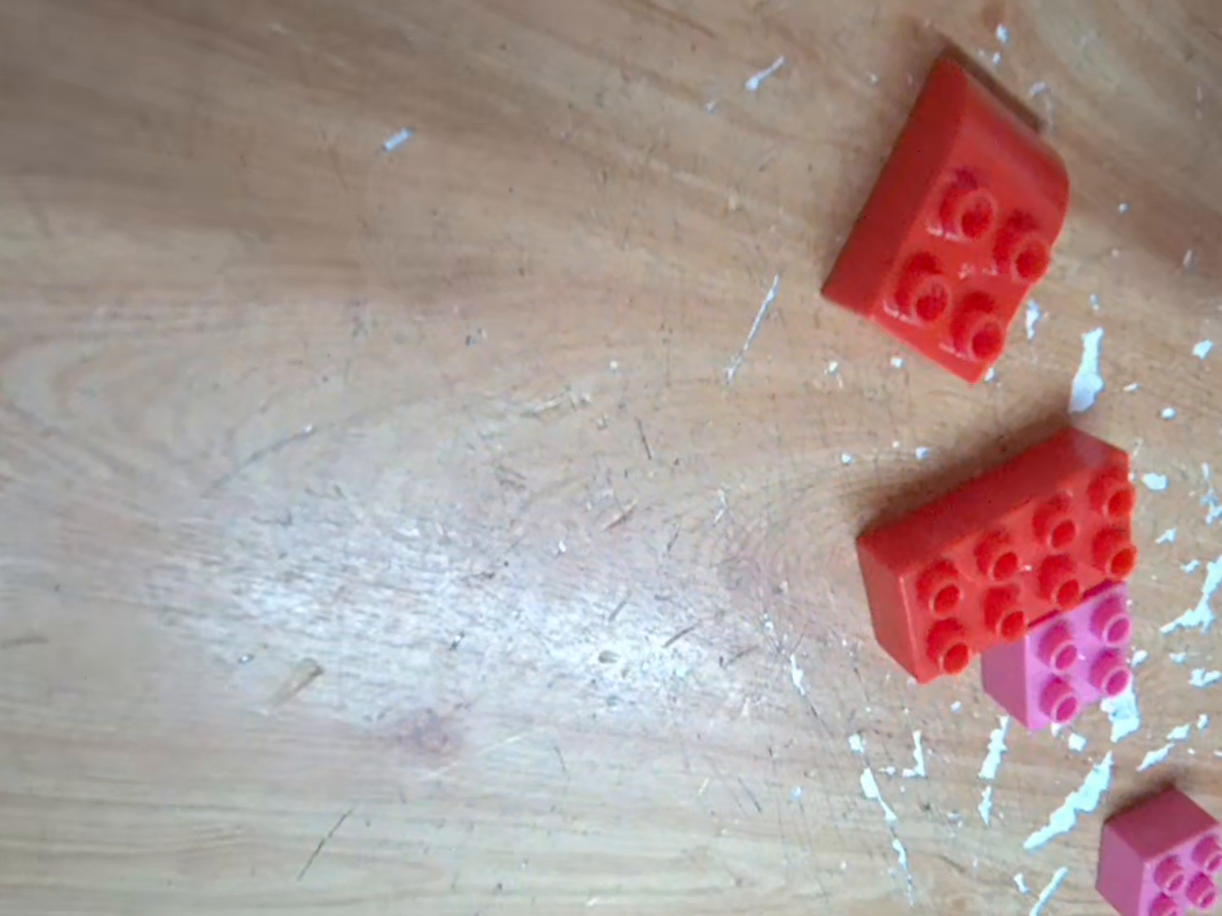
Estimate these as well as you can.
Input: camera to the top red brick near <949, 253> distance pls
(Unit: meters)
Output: Around 0.173 m.
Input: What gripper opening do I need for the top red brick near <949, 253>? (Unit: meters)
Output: Around 0.037 m.
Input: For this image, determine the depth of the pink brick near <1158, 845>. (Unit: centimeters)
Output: Around 29.2 cm.
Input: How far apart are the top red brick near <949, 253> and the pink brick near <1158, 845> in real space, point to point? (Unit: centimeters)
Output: Around 20.8 cm.
